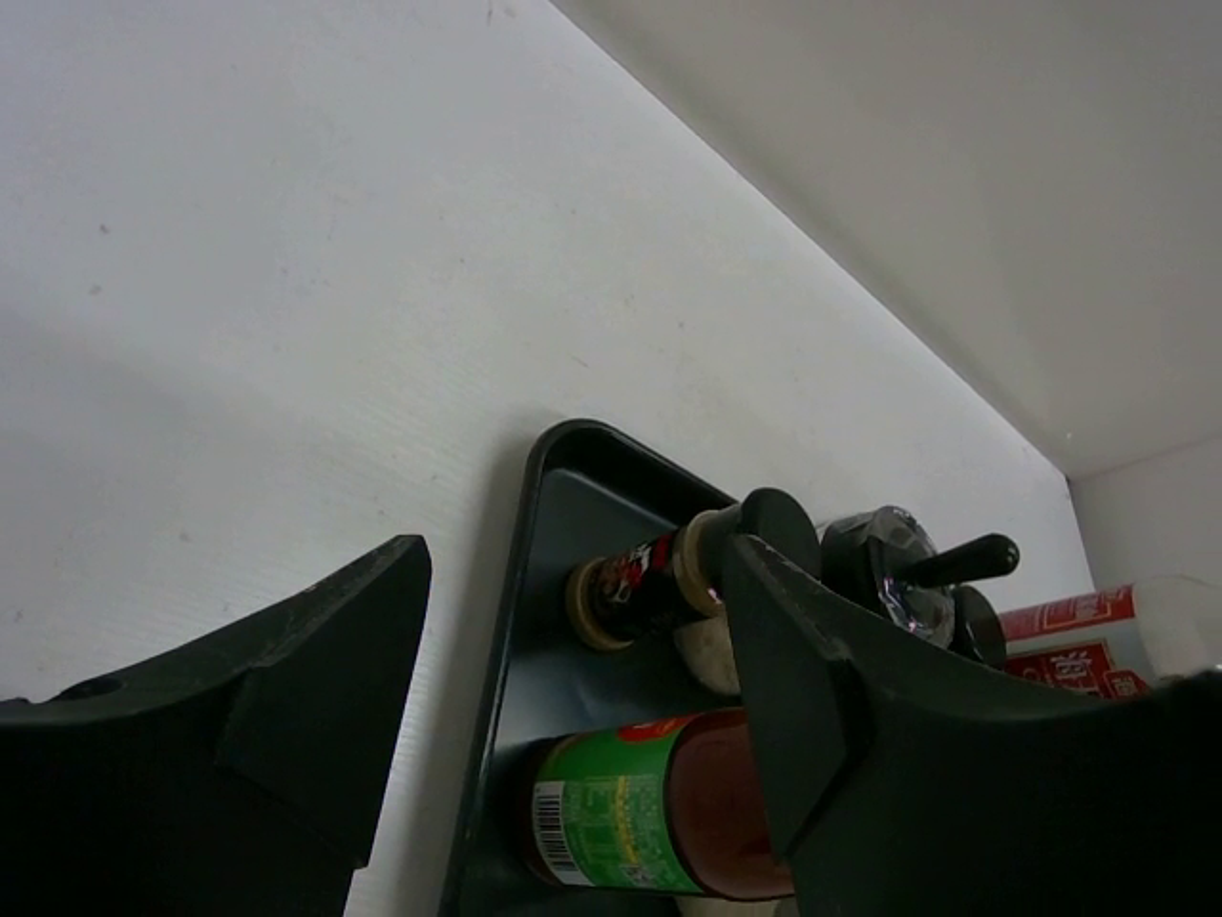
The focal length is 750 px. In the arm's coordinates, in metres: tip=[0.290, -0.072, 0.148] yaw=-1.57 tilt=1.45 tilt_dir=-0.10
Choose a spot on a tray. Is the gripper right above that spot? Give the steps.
Tray: pixel (600, 495)
Where the gripper would land: (307, 685)
Offset right in the image ≈ 0.118 m
Offset up in the image ≈ 0.108 m
Image right, in the arm's axes = (cos(yaw), sin(yaw)) = (cos(-1.57), sin(-1.57)) = (0.001, -1.000)
Image up, in the arm's axes = (-sin(yaw), cos(yaw)) = (1.000, 0.001)
Move = offset right · image right + offset up · image up = 0.118 · (0.001, -1.000) + 0.108 · (1.000, 0.001) = (0.108, -0.118) m
Target = tip + move = (0.290, -0.072) + (0.108, -0.118) = (0.398, -0.190) m
Length of the move = √(0.108² + (-0.118)²) = 0.160 m
Lined up (within 0.02 m)? 0.160 ≥ 0.02, so no
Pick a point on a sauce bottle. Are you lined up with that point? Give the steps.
Sauce bottle: pixel (652, 807)
Where the gripper would land: (307, 685)
Offset right in the image ≈ 0.079 m
Offset up in the image ≈ -0.037 m
Image right, in the arm's axes = (cos(yaw), sin(yaw)) = (cos(-1.57), sin(-1.57)) = (0.001, -1.000)
Image up, in the arm's axes = (-sin(yaw), cos(yaw)) = (1.000, 0.001)
Move = offset right · image right + offset up · image up = 0.079 · (0.001, -1.000) + (-0.037) · (1.000, 0.001) = (-0.037, -0.079) m
Target = tip + move = (0.290, -0.072) + (-0.037, -0.079) = (0.253, -0.151) m
Length of the move = √((-0.037)² + (-0.079)²) = 0.087 m
Lined up (within 0.02 m)? 0.087 ≥ 0.02, so no
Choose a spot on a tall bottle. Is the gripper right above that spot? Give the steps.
Tall bottle: pixel (1110, 644)
Where the gripper would land: (307, 685)
Offset right in the image ≈ 0.299 m
Offset up in the image ≈ 0.039 m
Image right, in the arm's axes = (cos(yaw), sin(yaw)) = (cos(-1.57), sin(-1.57)) = (0.001, -1.000)
Image up, in the arm's axes = (-sin(yaw), cos(yaw)) = (1.000, 0.001)
Move = offset right · image right + offset up · image up = 0.299 · (0.001, -1.000) + 0.039 · (1.000, 0.001) = (0.039, -0.299) m
Target = tip + move = (0.290, -0.072) + (0.039, -0.299) = (0.329, -0.371) m
Length of the move = √(0.039² + (-0.299)²) = 0.302 m
Lined up (within 0.02 m)? 0.302 ≥ 0.02, so no
